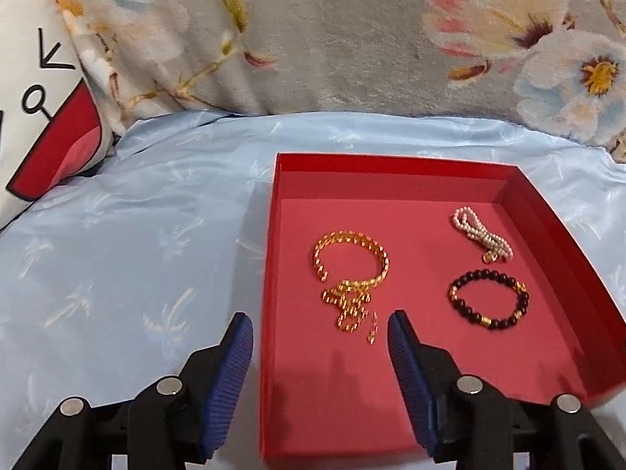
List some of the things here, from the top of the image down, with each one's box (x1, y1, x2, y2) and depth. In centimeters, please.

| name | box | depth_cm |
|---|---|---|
| white pearl bracelet | [452, 206, 513, 263] | 30.4 |
| gold bracelet | [313, 231, 389, 344] | 24.1 |
| black bead bracelet | [448, 269, 529, 329] | 23.5 |

